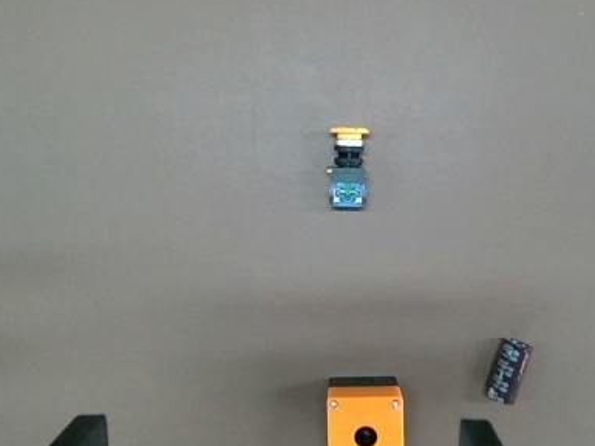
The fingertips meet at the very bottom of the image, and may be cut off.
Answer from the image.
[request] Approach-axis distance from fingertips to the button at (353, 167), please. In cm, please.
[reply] Approximately 43.3 centimeters.
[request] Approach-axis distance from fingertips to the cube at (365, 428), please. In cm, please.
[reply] Approximately 38.4 centimeters.
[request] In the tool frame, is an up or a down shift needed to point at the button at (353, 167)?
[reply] You'd move up.
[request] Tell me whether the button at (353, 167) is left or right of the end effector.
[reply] Right, as far as I can tell.
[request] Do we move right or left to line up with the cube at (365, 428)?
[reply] Right, as far as I can tell.
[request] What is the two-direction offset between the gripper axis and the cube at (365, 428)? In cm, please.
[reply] It's 5.0 centimeters right and 18.7 centimeters down.
